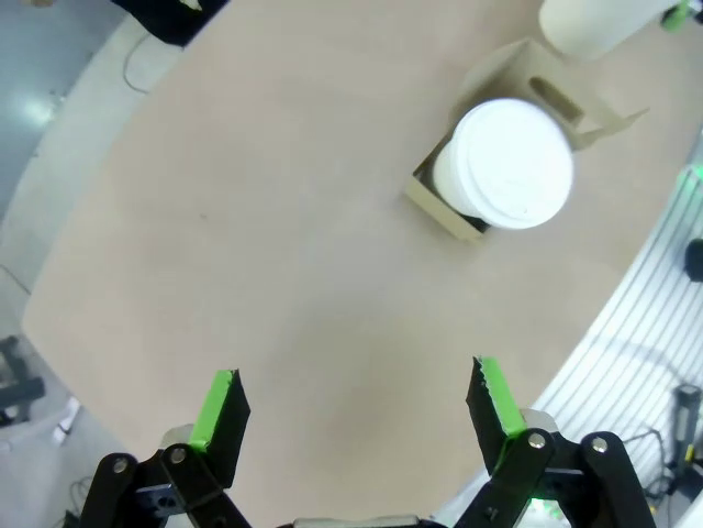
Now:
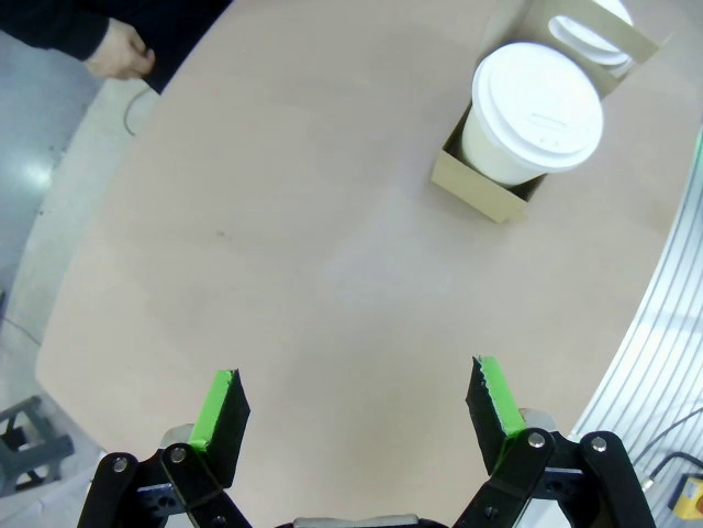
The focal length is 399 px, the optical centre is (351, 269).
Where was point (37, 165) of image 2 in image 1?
[37, 107]
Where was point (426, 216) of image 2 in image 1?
[395, 226]
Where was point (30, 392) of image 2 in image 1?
[8, 332]
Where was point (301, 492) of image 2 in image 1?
[255, 458]
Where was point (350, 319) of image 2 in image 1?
[314, 311]
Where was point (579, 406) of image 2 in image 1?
hidden
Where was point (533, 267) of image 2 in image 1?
[488, 286]
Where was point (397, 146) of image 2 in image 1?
[377, 157]
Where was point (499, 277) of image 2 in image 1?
[454, 291]
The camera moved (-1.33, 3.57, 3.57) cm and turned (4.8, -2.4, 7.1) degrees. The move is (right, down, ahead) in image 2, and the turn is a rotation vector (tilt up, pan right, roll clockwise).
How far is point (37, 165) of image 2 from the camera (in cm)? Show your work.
Same point in image 1: (37, 107)
Lens distortion: too large to triangulate
Depth ≈ 142.8 cm
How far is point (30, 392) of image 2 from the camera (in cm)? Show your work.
Same point in image 1: (8, 332)
Lens distortion: too large to triangulate
Depth ≈ 145.1 cm
